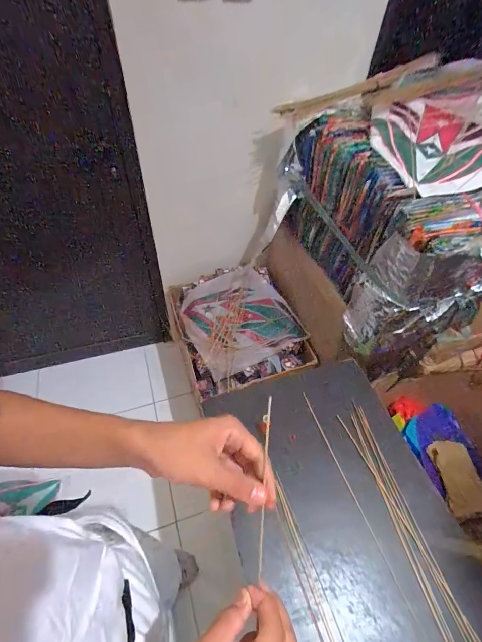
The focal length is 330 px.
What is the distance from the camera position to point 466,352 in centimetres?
127.1

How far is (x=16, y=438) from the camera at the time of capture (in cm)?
33.9

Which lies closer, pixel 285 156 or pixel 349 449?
pixel 349 449

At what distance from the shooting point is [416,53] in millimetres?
1032

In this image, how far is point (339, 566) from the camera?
0.58 metres

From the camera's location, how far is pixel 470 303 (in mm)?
840

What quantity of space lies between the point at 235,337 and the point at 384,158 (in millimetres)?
711

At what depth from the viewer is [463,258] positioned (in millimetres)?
691

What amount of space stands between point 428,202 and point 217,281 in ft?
2.80

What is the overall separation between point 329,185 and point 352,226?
0.463ft

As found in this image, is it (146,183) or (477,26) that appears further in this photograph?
(477,26)

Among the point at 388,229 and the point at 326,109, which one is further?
the point at 326,109

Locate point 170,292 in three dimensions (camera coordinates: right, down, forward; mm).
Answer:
(-302, -122, 1420)

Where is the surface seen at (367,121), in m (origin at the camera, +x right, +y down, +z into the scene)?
(0.347, -0.549, 0.914)

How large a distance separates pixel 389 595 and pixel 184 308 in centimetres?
109.3

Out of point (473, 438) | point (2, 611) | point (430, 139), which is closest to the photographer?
point (2, 611)

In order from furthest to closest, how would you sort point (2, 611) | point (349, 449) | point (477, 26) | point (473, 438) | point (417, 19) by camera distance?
point (473, 438)
point (477, 26)
point (417, 19)
point (349, 449)
point (2, 611)

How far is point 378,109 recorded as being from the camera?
90.7 cm

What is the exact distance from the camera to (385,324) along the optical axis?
861 mm

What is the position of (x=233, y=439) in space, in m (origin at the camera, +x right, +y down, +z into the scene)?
(-0.008, 0.122, 0.342)

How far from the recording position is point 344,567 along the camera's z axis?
576 millimetres

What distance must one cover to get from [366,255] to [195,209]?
0.49 m

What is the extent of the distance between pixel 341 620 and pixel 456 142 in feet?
3.32
